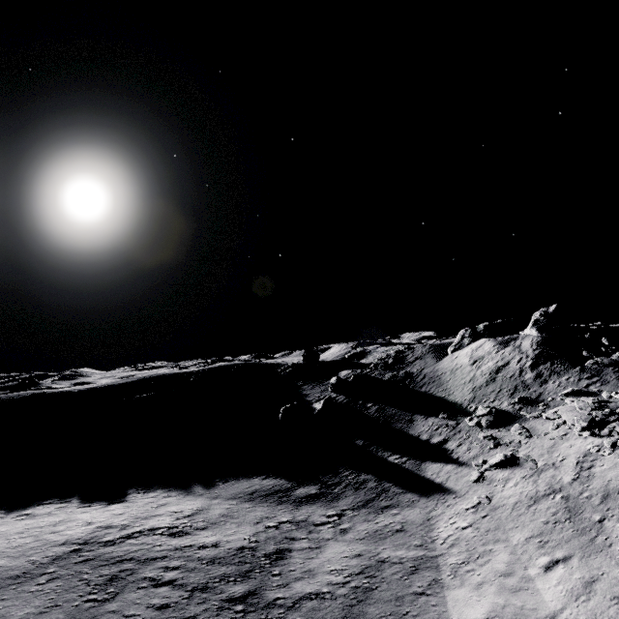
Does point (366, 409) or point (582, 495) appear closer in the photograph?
point (582, 495)

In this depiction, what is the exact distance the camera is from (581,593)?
38.1 ft

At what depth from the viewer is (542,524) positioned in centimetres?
1540

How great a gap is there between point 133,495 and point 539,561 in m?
26.2

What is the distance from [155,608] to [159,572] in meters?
2.43

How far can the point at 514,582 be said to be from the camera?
12898 mm

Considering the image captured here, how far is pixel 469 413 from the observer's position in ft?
90.2

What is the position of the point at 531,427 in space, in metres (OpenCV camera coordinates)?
(16.24, 8.67, 22.64)

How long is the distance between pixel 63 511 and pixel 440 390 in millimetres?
33828

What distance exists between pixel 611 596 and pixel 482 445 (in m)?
12.2

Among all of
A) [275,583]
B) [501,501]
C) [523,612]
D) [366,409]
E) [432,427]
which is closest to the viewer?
[523,612]

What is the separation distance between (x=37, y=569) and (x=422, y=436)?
1033 inches

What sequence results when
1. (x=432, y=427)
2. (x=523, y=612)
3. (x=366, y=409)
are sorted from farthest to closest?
(x=366, y=409) → (x=432, y=427) → (x=523, y=612)

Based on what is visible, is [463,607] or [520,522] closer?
[463,607]

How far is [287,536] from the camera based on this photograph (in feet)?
58.4

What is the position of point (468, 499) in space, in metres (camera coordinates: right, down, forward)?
(9.70, 11.59, 18.88)

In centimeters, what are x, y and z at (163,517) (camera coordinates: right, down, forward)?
(-947, 1355, 2012)

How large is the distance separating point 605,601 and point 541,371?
2065 cm

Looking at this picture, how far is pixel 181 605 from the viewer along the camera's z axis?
12.7m

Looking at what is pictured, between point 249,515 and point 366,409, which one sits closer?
point 249,515

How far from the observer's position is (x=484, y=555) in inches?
582

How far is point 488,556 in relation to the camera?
14.6m

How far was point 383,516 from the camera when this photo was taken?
18953 millimetres
